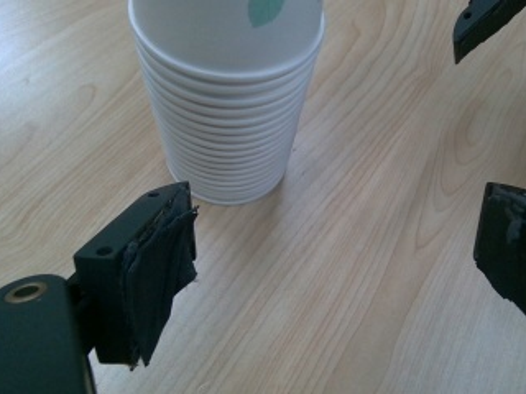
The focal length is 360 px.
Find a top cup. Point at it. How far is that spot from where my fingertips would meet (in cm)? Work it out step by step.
Where the fingertips would meet: at (329, 220), depth ≈ 11.4 cm
Top cup: at (232, 41), depth ≈ 11.0 cm
Ahead = object depth − fingertip depth = 11.0 − 11.4 = -0.4 cm
Right of the fingertips ≈ -3.0 cm
Down from the fingertips ≈ -5.6 cm
Distance = √(ahead² + right² + down²) = √((-0.4)² + (-3.0)² + (-5.6)²) = 6.4 cm
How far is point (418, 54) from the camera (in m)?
0.29
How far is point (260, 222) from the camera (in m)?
0.20
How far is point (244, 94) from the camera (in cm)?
12.8
